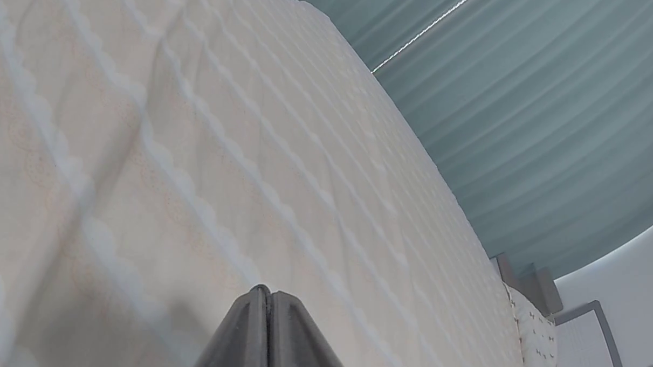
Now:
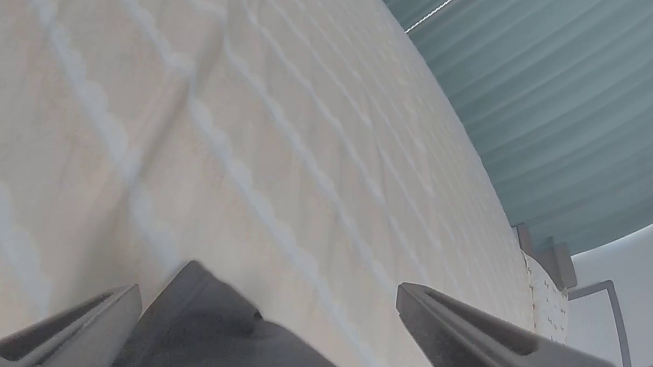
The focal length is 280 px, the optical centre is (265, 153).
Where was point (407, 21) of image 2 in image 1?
[375, 59]
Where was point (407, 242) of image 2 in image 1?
[378, 332]
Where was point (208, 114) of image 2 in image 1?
[110, 236]
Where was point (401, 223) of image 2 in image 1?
[370, 312]
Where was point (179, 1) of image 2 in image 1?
[90, 77]
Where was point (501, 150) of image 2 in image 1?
[478, 182]
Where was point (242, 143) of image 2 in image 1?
[156, 267]
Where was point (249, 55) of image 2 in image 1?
[175, 140]
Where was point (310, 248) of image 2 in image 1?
out of view
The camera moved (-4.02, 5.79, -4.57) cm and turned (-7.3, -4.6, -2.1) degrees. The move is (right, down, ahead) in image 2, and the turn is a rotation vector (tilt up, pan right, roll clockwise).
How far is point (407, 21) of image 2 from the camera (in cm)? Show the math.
Match in image 1: (375, 59)
Lens distortion: too large to triangulate
Estimated depth ~ 127.0 cm
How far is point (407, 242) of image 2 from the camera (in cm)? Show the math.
Match in image 1: (378, 332)
Lens distortion: too large to triangulate
Estimated depth ~ 33.0 cm
